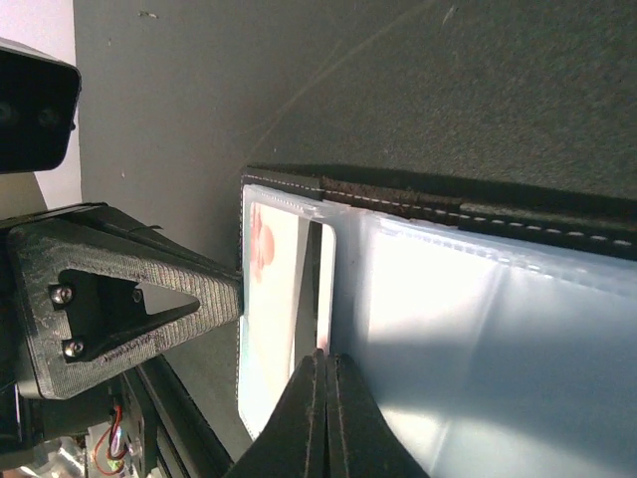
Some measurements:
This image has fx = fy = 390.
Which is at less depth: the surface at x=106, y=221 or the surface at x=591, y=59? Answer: the surface at x=591, y=59
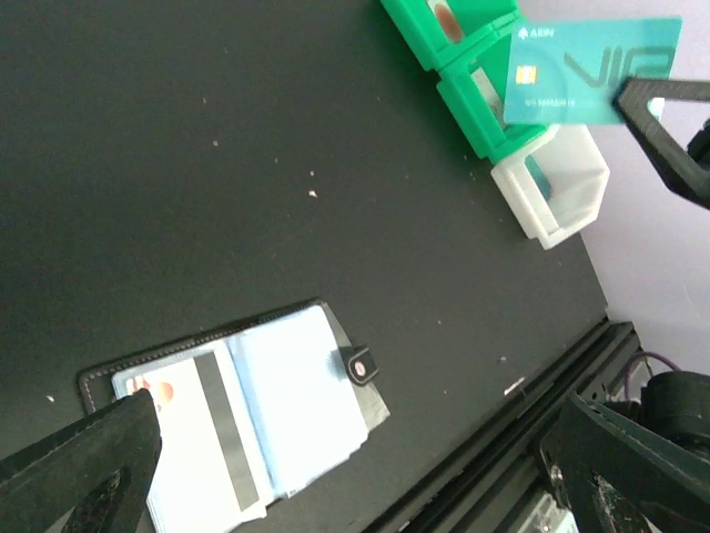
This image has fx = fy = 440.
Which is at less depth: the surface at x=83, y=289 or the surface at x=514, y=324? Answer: the surface at x=83, y=289
